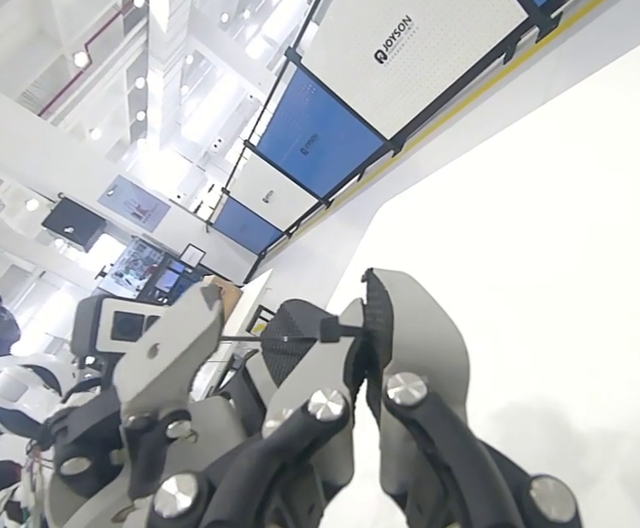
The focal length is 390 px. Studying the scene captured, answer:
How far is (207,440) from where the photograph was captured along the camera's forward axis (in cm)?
16.4

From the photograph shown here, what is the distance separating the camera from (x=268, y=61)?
220.55 inches

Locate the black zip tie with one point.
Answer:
(332, 334)

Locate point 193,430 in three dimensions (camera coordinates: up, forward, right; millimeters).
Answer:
(-68, 163, -49)

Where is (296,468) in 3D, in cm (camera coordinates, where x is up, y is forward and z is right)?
(-4.2, 7.7, -0.4)

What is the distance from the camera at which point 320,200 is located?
12.669ft

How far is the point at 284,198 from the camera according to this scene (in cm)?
410.8

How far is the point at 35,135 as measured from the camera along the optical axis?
416.7 cm

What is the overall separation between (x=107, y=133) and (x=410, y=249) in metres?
5.889

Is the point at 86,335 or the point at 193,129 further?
the point at 193,129

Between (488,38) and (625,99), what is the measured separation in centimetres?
200.7

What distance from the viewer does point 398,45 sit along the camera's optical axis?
2.202 m

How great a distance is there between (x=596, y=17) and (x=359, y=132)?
5.408ft

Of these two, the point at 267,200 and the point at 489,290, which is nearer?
the point at 489,290

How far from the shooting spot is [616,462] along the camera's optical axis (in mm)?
157

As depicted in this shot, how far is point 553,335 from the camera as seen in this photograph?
0.763 ft

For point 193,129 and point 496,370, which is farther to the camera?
point 193,129

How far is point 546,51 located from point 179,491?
7.479ft
